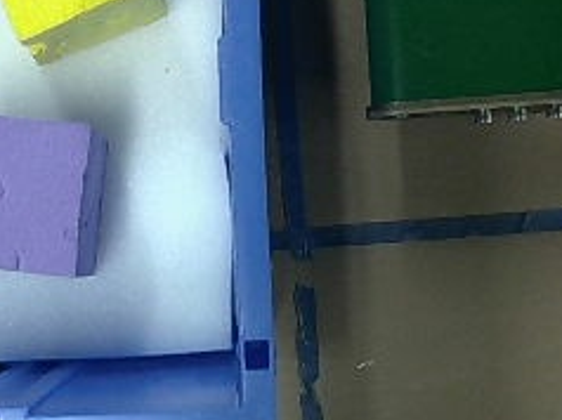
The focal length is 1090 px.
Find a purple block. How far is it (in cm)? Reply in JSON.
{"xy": [17, 187], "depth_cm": 42.0}
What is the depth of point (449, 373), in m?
0.499
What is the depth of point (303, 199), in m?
0.500
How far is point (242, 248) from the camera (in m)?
0.373
